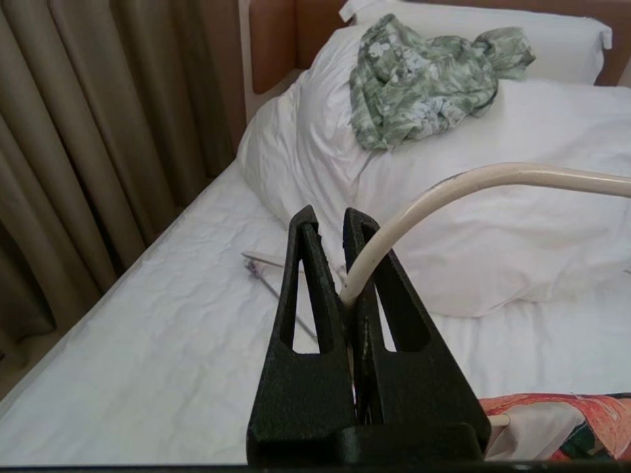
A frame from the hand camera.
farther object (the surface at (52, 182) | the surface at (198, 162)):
The surface at (198, 162).
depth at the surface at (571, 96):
1.00 m.
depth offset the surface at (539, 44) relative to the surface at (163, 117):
-0.59 m.
